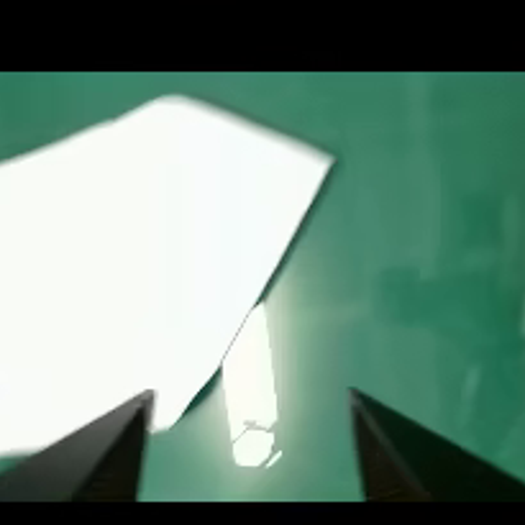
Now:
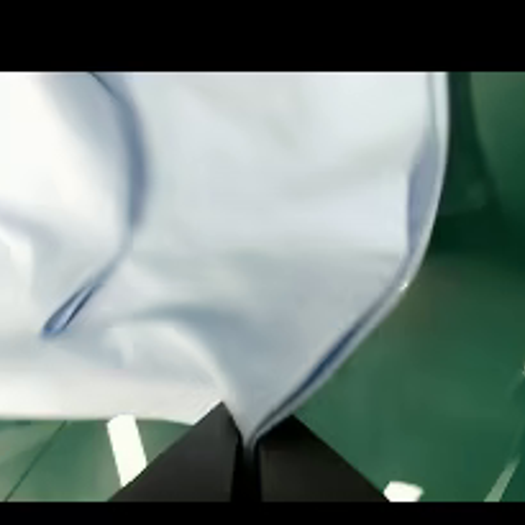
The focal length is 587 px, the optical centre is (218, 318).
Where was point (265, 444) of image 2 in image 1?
on the gripper
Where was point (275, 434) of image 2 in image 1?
on the gripper
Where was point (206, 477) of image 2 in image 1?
on the gripper
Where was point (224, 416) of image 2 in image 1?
on the gripper
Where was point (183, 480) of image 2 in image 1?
on the gripper
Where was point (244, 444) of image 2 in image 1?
on the gripper
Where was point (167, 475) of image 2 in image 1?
on the gripper
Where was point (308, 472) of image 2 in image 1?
on the gripper
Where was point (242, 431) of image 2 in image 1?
on the gripper
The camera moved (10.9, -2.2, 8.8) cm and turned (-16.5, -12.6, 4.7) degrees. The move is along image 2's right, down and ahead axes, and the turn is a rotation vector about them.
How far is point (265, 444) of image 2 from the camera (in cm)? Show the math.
Same point in image 1: it moves with the camera, so can't triangulate
Depth by eye ≈ 13.4 cm
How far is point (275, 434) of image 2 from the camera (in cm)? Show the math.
Same point in image 1: it moves with the camera, so can't triangulate
Depth by eye ≈ 13.7 cm
